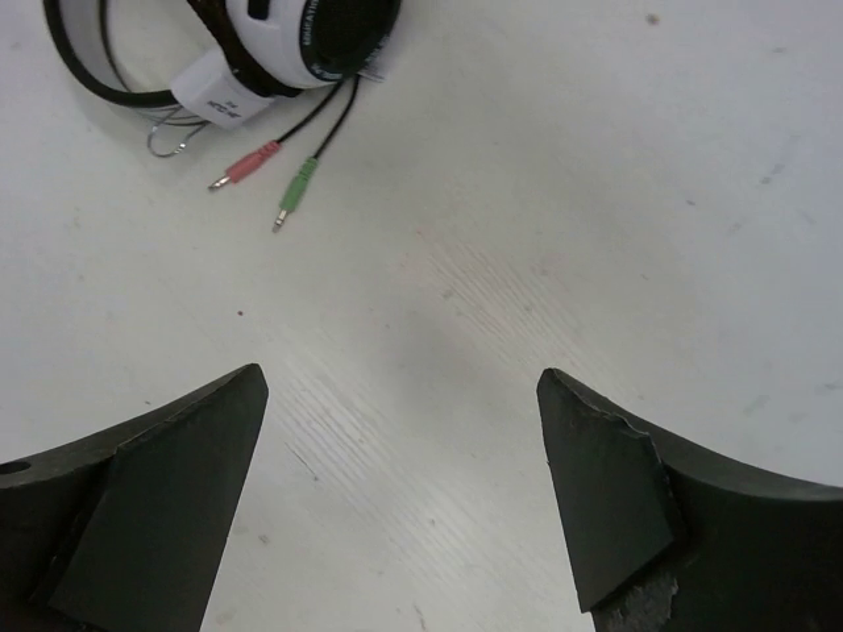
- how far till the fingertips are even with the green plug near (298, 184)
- 16.6 centimeters
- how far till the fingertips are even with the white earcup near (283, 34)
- 15.7 centimeters
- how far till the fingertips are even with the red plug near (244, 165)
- 17.6 centimeters
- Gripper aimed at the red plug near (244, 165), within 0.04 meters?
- nope
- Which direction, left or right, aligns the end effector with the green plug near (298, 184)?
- left
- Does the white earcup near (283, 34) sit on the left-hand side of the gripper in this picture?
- yep
